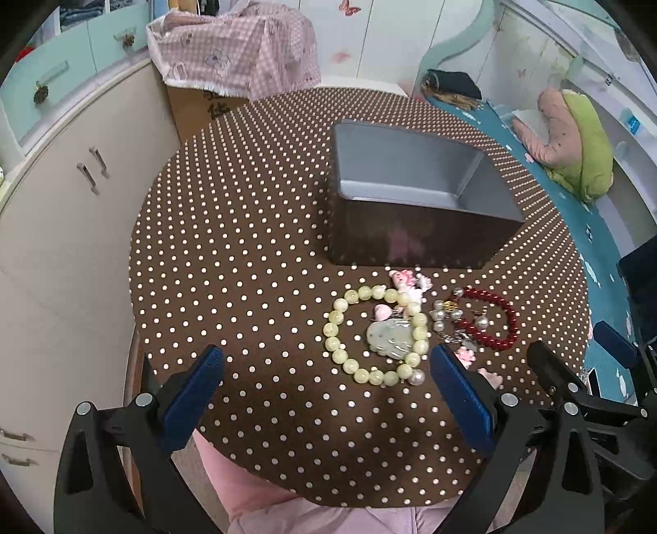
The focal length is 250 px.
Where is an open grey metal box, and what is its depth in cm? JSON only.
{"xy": [415, 193], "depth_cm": 23.9}
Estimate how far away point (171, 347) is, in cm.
14.9
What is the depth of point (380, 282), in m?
0.189
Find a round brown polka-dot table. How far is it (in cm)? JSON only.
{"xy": [246, 247], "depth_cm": 19.4}
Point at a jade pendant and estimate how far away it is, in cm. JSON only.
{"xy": [388, 335], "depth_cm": 16.1}
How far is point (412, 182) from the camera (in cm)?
23.5
